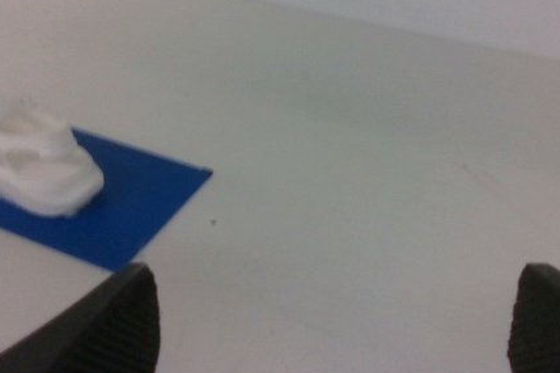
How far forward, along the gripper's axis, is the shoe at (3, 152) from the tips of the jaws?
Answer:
~0.216 m
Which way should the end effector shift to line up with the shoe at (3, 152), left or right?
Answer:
Left
